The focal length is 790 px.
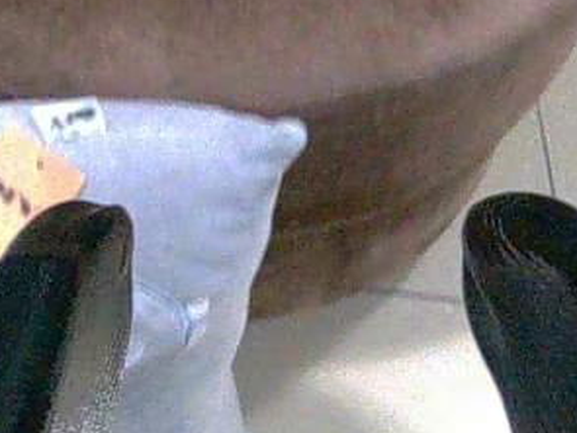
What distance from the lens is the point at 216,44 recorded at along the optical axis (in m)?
0.402

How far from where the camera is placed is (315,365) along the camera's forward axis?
0.720 metres

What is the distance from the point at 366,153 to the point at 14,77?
0.210 metres

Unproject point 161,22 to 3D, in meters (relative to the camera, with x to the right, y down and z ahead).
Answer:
(-0.066, -0.100, 0.397)

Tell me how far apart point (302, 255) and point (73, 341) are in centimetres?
51.5

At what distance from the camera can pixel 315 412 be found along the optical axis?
0.696 metres

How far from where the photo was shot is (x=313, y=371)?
0.717 meters

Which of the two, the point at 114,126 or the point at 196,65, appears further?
the point at 196,65

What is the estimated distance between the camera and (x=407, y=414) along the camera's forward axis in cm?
70.2

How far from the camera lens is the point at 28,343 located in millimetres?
67

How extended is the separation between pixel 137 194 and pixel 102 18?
0.117m

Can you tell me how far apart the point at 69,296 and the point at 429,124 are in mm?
430

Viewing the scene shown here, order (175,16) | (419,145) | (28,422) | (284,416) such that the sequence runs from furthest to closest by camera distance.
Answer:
1. (284,416)
2. (419,145)
3. (175,16)
4. (28,422)

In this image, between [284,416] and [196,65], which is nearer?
[196,65]

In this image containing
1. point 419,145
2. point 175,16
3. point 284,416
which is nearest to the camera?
point 175,16

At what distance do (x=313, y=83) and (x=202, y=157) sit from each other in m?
0.110

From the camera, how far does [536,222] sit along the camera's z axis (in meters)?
0.092

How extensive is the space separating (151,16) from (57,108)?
0.293ft

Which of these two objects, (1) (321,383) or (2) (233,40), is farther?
(1) (321,383)

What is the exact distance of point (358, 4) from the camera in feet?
1.392

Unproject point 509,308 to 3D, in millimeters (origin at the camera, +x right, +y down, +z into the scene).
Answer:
(25, 10, 94)

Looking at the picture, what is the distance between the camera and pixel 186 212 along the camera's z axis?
33.4cm

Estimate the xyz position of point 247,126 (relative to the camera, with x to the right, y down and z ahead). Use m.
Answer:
(-0.019, -0.040, 0.345)
